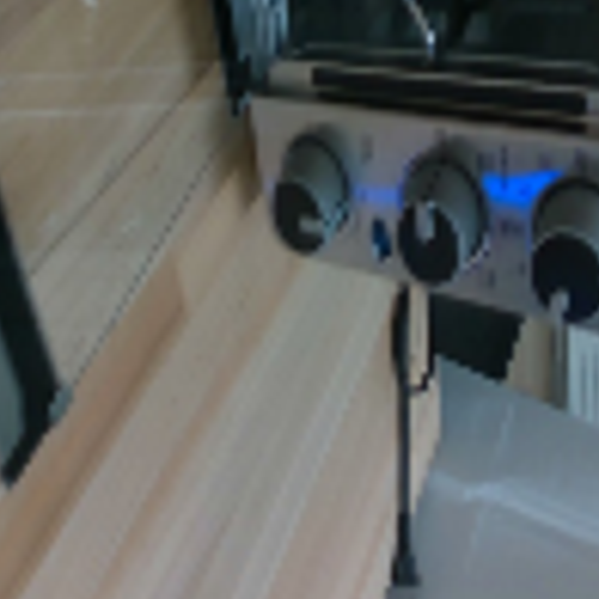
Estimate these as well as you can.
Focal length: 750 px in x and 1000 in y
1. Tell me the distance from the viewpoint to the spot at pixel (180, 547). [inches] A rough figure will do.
16
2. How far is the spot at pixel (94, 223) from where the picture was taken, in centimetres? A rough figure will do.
31
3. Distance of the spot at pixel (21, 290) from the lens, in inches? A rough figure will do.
9
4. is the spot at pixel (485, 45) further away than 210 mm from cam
Yes.
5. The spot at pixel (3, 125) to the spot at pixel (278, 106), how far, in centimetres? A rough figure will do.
14
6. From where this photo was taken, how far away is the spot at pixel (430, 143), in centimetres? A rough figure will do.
33
